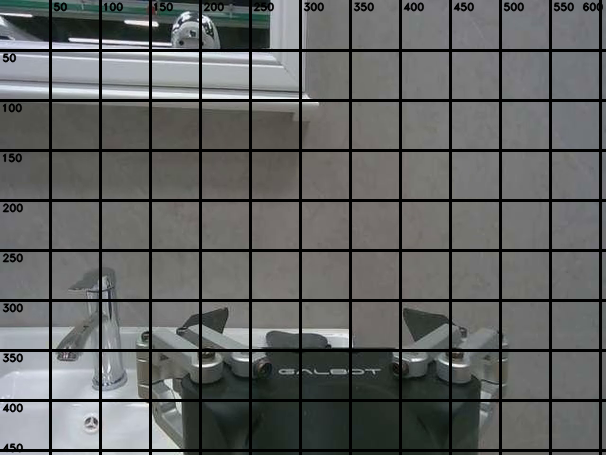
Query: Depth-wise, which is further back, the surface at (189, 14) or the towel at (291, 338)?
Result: the towel at (291, 338)
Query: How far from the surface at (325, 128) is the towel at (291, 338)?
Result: roughly 35.4 centimeters
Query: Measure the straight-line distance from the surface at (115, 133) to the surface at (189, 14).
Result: roughly 22.2 centimeters
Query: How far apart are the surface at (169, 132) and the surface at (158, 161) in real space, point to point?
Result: roughly 5.1 centimeters
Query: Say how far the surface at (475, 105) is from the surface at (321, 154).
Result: roughly 27.8 centimeters
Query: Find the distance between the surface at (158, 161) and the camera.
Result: roughly 60.4 centimeters
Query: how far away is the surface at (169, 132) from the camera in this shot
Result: roughly 59.8 centimeters
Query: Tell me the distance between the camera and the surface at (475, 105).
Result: roughly 62.1 centimeters
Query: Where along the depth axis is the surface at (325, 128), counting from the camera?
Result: roughly 61.2 centimeters
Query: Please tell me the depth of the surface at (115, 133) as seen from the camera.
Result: roughly 59.3 centimeters
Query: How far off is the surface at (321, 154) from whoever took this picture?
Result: roughly 61.9 centimeters
